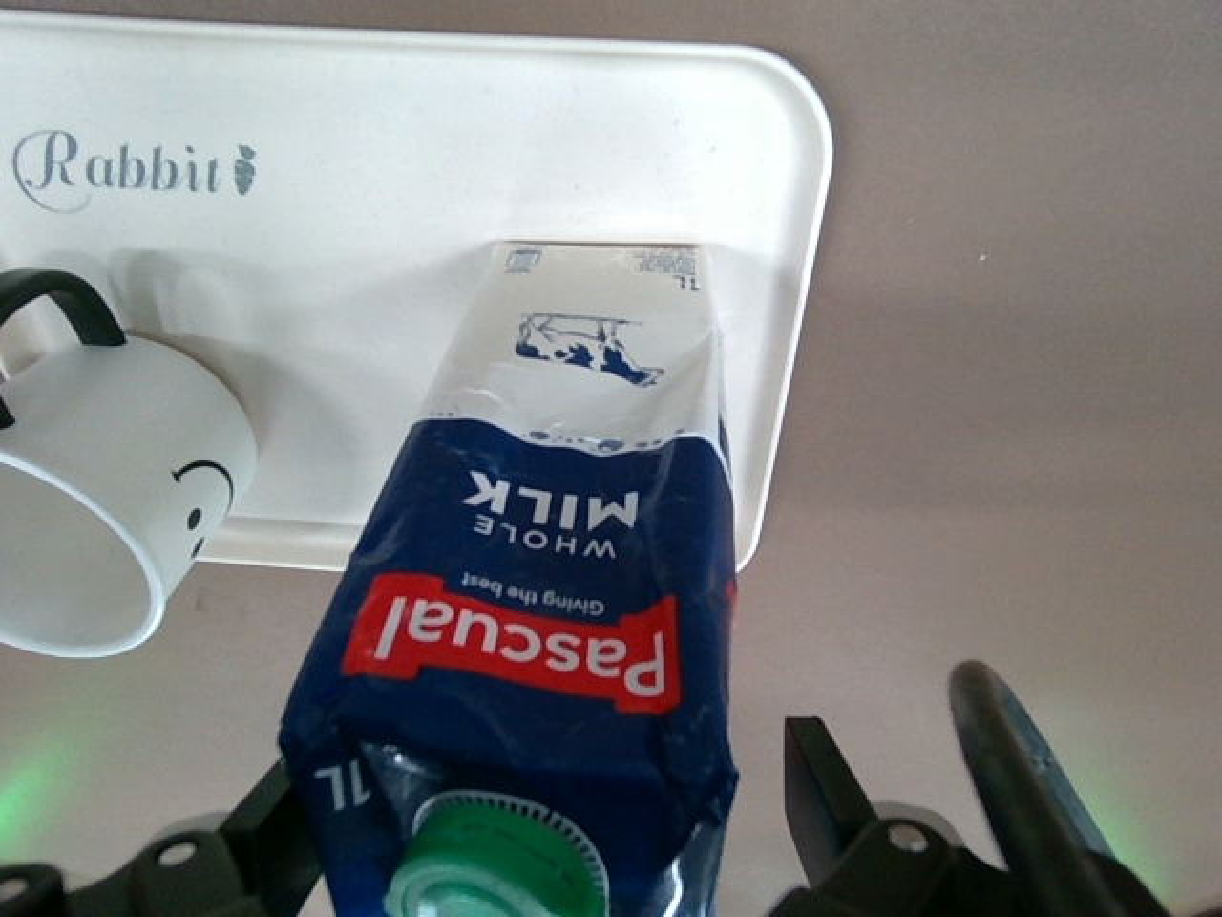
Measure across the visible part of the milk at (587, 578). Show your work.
True size ≈ 7.1 cm
Edges: (342, 578), (736, 578)
Size in pixels = 736 - 342 = 394 px
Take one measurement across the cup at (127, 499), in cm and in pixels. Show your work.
True size ≈ 11.7 cm
Edges: (127, 337), (127, 650)
Size in pixels = 650 - 337 = 313 px
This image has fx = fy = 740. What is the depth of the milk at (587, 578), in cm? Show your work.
Distance = focal length * true size / size in pixels = 740 * 7.1 / 394 = 13.3 cm
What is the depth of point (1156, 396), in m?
0.28
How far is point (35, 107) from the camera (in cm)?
24.3
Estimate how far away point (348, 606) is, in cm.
12.6
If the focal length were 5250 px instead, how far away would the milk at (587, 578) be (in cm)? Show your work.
Distance = focal length * true size / size in pixels = 5250 * 7.1 / 394 = 94.6 cm
